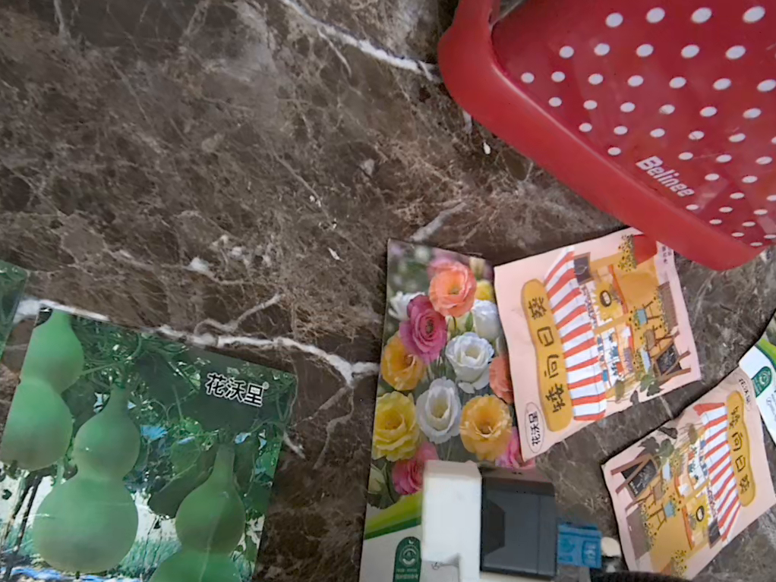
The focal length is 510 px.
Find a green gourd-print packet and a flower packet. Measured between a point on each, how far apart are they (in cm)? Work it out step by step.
Green gourd-print packet: at (146, 425), depth ≈ 22.4 cm
Flower packet: at (591, 302), depth ≈ 33.6 cm
Difference in the image plane ≈ 26.1 cm
Depth difference = 33.6 - 22.4 = 11.2 cm
Distance = sqrt(difference in the image plane^2 + depth difference^2) = sqrt(26.1^2 + 11.2^2) = 28.4 cm
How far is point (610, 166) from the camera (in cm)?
29.3
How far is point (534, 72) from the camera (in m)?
0.254
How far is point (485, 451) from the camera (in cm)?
30.2
